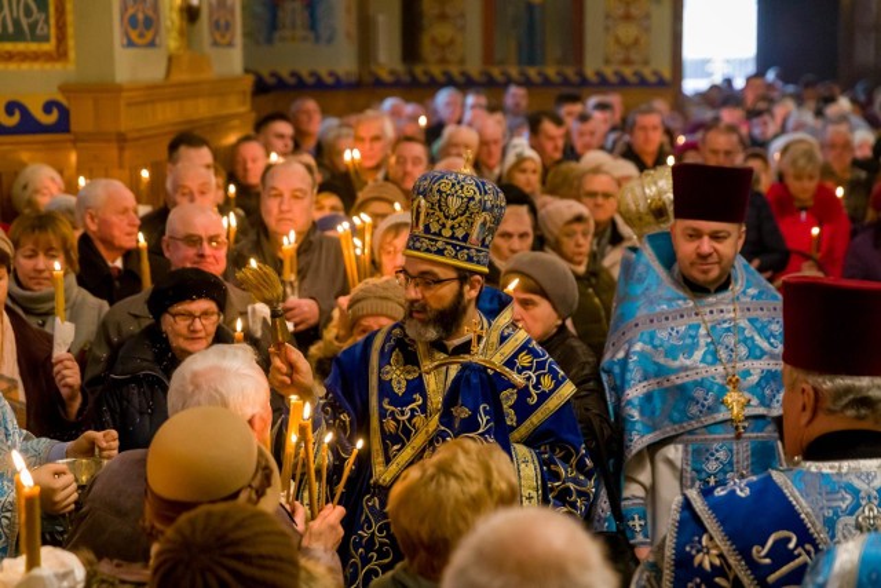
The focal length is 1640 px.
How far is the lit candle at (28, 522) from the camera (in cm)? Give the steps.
Opposite edges: (29, 486), (31, 570)
Physical span ~ 14.6 cm
Apparent span = sqrt((31 - 29)**2 + (570 - 486)**2) = 84 px
Distance from the camera = focal length * physical span / apparent span = 1640 * 14.6 / 84 = 285.0 cm
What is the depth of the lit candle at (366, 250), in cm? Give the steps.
Opposite edges: (365, 213), (367, 278)
Physical span ~ 25.1 cm
Apparent span = sqrt((367 - 365)**2 + (278 - 213)**2) = 65 px
Distance from the camera = focal length * physical span / apparent span = 1640 * 25.1 / 65 = 633.3 cm
